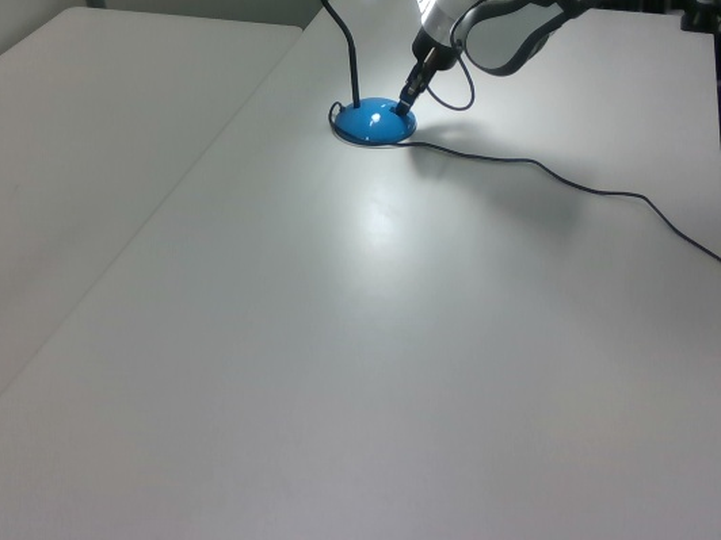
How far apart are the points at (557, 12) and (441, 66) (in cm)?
26.8
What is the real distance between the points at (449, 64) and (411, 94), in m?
0.072
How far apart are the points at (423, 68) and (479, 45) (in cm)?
19.6
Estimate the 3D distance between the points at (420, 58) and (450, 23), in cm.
8.8
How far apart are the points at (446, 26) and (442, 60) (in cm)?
6.7
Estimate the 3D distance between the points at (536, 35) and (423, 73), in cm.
25.7
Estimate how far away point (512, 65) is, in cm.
108.0
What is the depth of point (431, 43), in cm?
123.6
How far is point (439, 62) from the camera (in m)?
1.255
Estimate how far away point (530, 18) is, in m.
1.032
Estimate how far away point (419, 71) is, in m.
1.276
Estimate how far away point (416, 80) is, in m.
1.283
